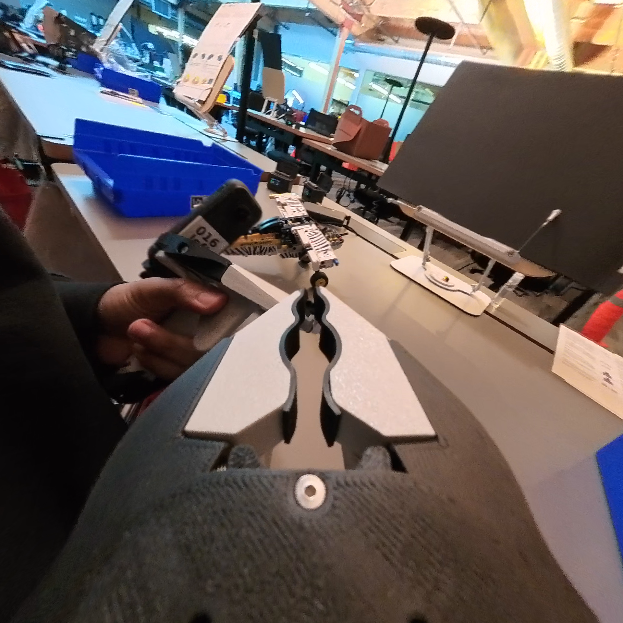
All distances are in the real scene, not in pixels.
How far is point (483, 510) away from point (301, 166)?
3432 millimetres

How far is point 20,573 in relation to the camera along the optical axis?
0.127 metres

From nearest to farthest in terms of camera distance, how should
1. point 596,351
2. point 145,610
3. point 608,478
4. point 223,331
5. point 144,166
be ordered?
point 145,610
point 223,331
point 608,478
point 144,166
point 596,351

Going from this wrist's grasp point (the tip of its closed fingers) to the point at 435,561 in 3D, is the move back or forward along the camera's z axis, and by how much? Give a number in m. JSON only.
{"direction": "back", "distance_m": 0.111}

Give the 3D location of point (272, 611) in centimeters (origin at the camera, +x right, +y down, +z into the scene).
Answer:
(-0.6, 4.3, 3.7)

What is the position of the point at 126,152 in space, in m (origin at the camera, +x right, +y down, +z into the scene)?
(-0.392, -0.338, 0.554)

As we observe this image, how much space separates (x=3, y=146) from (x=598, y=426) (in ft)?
8.920

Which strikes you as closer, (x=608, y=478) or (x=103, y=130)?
(x=608, y=478)

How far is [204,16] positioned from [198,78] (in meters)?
5.895

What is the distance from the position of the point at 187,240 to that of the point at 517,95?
2.135 ft

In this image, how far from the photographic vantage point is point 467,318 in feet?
1.725

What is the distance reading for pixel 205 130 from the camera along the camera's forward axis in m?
1.229

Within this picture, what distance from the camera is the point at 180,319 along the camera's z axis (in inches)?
7.60

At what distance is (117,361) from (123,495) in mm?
182

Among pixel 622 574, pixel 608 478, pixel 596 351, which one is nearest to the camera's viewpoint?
pixel 622 574

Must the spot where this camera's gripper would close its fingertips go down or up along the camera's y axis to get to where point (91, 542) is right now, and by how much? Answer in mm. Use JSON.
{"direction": "down", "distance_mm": 55}

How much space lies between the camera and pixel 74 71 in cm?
178.2

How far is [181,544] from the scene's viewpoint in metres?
0.043

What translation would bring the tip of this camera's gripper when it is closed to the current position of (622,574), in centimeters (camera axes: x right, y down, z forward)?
(26.5, 23.8, 7.0)

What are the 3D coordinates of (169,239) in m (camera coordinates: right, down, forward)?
(-0.101, -0.051, 0.185)

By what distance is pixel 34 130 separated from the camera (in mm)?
580

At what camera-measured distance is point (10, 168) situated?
1424 millimetres

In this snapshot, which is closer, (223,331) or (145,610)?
(145,610)

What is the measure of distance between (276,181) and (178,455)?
898 mm

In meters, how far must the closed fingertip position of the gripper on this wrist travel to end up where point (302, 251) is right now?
0.287

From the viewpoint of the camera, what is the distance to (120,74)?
140.9 cm
